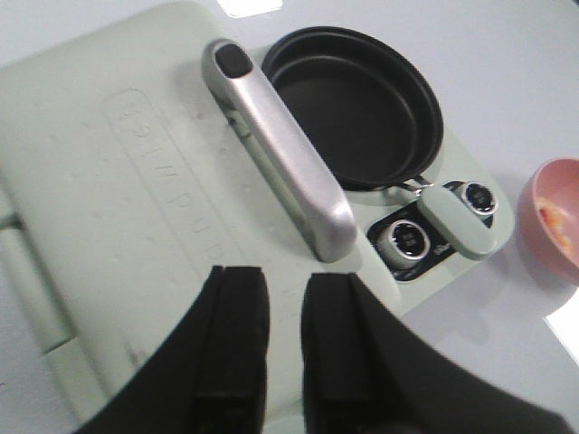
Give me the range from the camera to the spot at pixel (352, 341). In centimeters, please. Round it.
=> I'd say 9 centimeters.
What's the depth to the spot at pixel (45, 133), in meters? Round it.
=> Somewhere near 0.26 meters.
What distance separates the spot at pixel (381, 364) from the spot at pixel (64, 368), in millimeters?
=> approx 209 millimeters
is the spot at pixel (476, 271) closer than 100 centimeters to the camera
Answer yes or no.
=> yes
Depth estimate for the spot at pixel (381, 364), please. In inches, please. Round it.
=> 3 inches.
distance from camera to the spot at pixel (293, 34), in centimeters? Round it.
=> About 39 centimeters.
